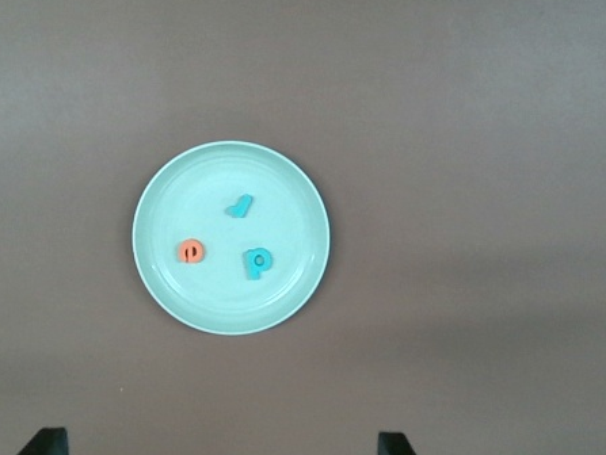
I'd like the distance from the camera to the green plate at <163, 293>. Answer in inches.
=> ~21.1 in.
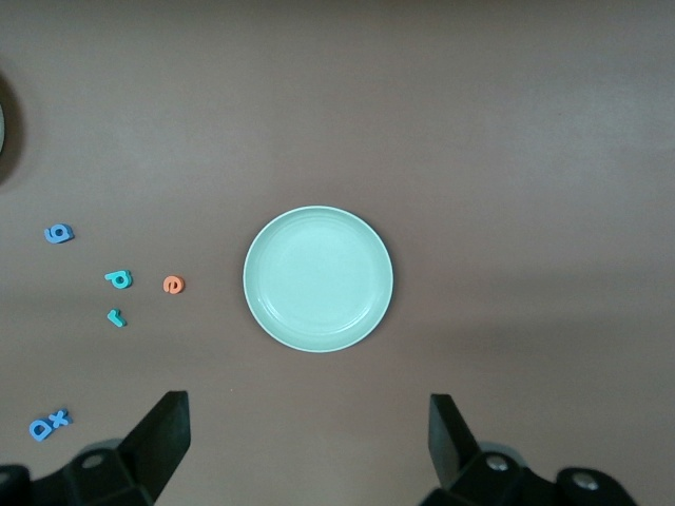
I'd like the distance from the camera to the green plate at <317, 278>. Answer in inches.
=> ~22.1 in.
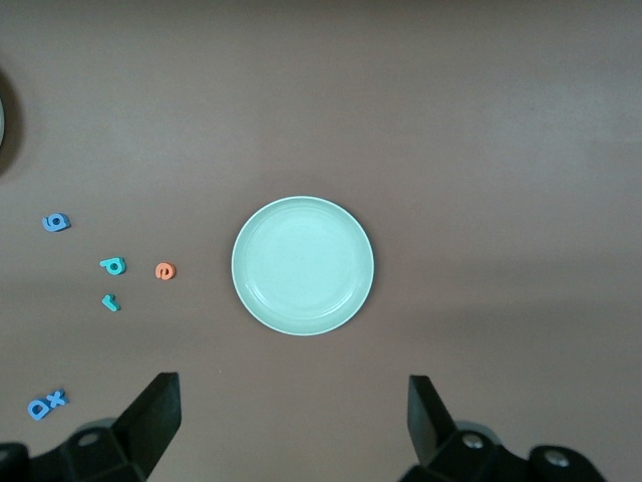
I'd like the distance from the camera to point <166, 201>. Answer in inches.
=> ~22.1 in.
